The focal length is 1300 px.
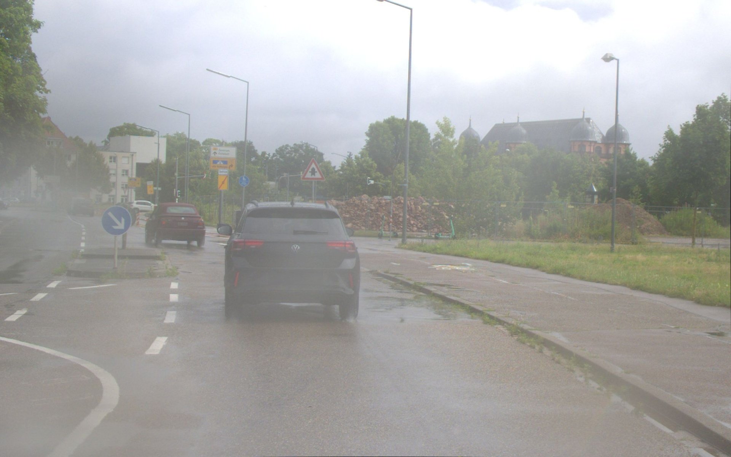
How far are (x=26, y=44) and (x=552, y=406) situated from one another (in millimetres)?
52714

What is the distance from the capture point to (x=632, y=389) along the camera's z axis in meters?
11.0

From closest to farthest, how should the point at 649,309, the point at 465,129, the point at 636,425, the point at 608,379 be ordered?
1. the point at 636,425
2. the point at 608,379
3. the point at 649,309
4. the point at 465,129

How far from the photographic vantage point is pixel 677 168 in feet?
177

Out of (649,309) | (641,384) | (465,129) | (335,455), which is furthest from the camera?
(465,129)

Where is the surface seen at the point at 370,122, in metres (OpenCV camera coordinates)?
(0.23, -3.35, 43.33)

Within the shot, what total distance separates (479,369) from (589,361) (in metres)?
1.14

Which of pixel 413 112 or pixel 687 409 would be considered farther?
pixel 413 112

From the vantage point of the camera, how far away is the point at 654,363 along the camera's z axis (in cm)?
1254

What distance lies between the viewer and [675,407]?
9.76 m

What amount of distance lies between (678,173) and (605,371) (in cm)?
4368

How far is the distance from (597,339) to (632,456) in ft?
23.1

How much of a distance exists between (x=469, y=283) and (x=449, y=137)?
1731 inches

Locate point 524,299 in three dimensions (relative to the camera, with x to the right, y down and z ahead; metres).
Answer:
(2.66, 1.24, 21.49)

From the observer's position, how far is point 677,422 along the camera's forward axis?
9499 mm

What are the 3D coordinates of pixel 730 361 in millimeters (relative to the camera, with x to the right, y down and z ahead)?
(3651, 1363, 12966)

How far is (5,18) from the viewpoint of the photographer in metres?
56.7

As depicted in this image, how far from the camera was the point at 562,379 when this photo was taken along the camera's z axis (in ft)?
39.2

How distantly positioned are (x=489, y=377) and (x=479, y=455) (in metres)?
3.82

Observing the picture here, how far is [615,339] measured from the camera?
49.5ft

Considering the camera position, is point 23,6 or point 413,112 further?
point 23,6

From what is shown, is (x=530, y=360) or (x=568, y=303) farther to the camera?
(x=568, y=303)

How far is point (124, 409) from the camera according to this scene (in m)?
9.97
